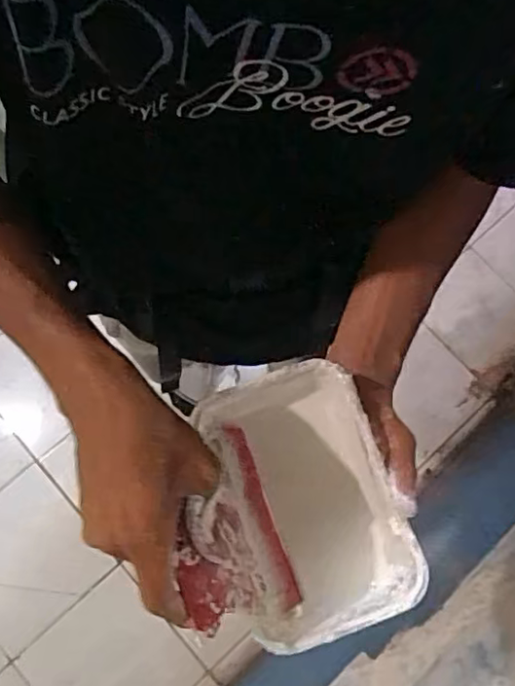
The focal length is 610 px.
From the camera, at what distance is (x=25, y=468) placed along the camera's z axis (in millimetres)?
1452

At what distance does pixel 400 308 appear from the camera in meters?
0.473

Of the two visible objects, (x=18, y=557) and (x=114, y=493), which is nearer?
(x=114, y=493)

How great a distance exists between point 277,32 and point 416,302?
243 mm

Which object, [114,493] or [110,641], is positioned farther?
[110,641]

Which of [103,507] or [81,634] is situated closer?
[103,507]

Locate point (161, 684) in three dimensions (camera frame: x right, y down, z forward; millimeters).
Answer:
(-215, 763, 1350)

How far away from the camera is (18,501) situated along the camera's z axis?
1.425 meters

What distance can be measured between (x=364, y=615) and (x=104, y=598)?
1171mm

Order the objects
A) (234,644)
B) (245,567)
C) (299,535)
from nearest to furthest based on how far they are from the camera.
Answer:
(245,567)
(299,535)
(234,644)

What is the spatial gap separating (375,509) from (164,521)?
6.79 inches

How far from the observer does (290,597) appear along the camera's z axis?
0.407m

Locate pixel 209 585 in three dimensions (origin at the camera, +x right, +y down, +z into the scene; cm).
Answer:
(-2.8, 14.2, 35.3)

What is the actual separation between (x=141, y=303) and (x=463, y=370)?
120.1 centimetres

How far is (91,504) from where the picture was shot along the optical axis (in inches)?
13.00

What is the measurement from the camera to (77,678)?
4.438 feet

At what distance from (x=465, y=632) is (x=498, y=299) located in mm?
1081

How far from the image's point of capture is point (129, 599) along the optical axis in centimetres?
139.9

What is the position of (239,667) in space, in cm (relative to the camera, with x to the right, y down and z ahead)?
(-3.8, 70.6, 131.4)

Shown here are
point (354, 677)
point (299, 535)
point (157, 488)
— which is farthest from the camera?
point (354, 677)

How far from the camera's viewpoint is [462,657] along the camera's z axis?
663 mm

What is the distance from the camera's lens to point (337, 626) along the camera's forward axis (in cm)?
38.3

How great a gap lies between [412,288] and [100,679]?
1.282 m
